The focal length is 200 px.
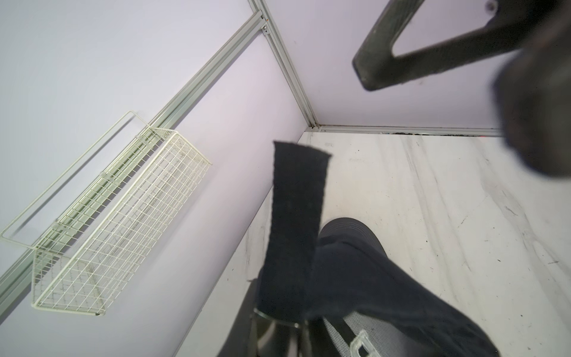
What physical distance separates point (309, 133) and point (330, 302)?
2.294ft

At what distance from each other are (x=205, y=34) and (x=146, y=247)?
0.49 meters

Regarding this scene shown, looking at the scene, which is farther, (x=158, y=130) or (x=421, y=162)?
(x=421, y=162)

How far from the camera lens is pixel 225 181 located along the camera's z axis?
0.60m

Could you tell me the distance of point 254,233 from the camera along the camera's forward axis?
2.113ft

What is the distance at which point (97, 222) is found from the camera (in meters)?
0.39

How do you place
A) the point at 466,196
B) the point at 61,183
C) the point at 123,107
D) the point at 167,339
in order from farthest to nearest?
the point at 167,339
the point at 466,196
the point at 123,107
the point at 61,183

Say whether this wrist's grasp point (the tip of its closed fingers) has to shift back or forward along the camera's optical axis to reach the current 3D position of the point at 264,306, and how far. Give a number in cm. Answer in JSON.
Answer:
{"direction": "back", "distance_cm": 2.5}

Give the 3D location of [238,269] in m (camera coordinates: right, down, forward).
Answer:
(-0.126, 0.259, 0.594)

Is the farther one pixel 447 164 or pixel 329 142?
pixel 329 142

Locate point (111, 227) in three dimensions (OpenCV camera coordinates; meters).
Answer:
(-0.341, 0.097, 0.404)

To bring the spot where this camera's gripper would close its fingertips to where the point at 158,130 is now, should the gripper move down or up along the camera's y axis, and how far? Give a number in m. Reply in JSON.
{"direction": "up", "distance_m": 0.142}

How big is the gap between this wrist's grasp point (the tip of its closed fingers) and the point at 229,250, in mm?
606

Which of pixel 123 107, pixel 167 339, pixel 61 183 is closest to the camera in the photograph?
pixel 61 183

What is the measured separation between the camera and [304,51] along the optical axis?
2.048 ft

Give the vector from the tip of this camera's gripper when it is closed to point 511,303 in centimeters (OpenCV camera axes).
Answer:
(36.4, 13.7, 22.0)

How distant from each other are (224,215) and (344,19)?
59.5 cm

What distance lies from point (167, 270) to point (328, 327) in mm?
572

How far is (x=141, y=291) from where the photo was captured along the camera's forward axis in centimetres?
47.8

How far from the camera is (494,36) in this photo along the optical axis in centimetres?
7.9

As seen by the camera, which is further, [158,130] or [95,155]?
[158,130]

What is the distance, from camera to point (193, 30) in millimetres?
464

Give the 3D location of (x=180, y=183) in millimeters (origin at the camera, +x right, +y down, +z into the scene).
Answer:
(-249, 16, 496)

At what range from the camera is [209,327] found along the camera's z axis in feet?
1.76

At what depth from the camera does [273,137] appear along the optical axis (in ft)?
2.35

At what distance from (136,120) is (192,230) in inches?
11.30

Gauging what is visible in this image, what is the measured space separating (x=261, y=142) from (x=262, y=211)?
21.9cm
